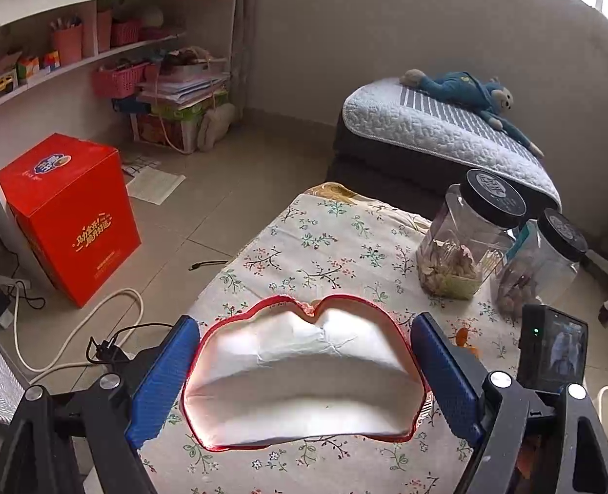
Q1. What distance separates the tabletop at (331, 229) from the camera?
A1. 18.0 inches

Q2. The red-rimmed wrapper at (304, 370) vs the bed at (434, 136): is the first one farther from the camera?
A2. No

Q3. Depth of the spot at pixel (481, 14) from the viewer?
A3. 27.5 inches

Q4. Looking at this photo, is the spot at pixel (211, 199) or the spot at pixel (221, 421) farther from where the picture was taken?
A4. The spot at pixel (211, 199)

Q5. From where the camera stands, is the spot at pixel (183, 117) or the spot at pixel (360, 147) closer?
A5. The spot at pixel (360, 147)

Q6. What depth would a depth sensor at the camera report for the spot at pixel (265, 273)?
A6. 15.4 inches

